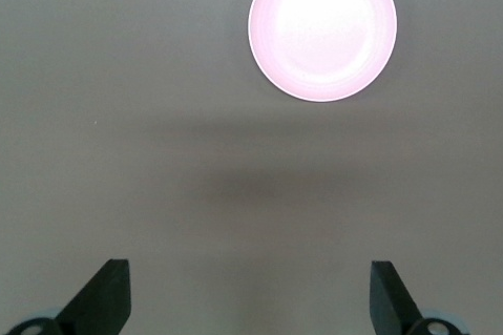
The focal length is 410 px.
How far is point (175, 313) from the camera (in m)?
0.661
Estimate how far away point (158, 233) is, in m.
0.632
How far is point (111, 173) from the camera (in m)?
0.612
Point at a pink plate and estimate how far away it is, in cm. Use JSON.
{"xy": [321, 17], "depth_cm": 55.6}
